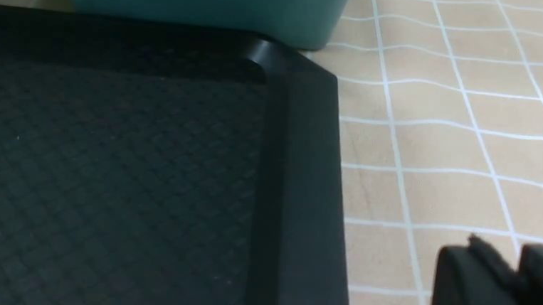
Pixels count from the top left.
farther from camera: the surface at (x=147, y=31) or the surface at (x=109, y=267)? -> The surface at (x=147, y=31).
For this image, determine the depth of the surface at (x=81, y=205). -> About 11.9 in.
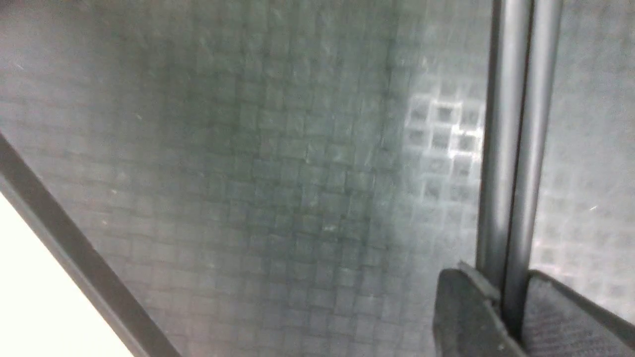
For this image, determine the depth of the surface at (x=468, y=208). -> About 7.9 in.
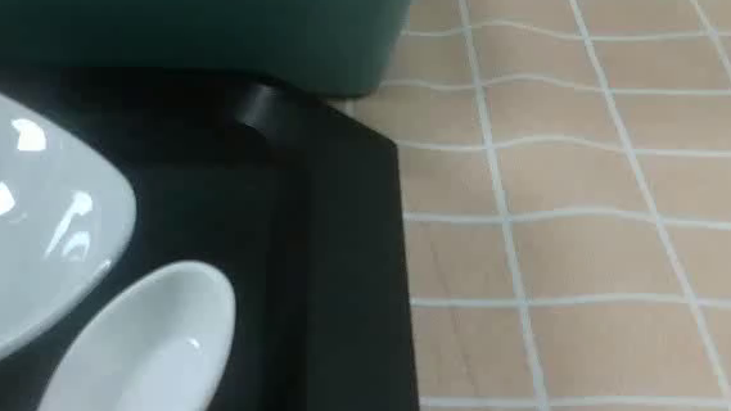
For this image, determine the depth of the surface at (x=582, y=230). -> About 14.8 in.
